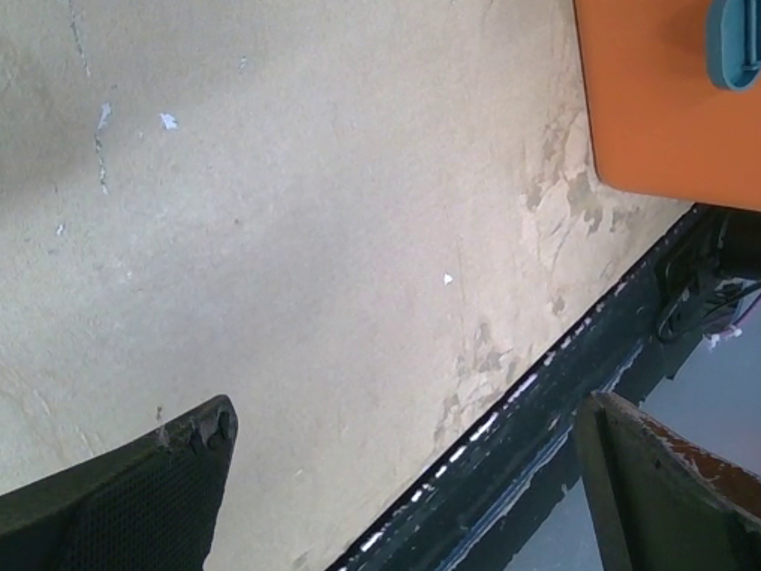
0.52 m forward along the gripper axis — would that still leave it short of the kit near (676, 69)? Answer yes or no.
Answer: No.
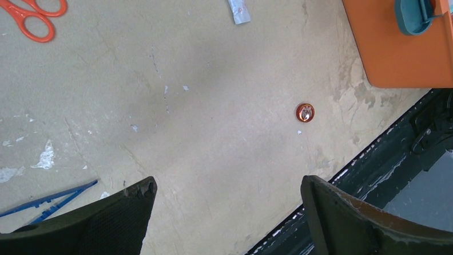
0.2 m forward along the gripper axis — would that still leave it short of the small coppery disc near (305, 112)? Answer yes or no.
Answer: No.
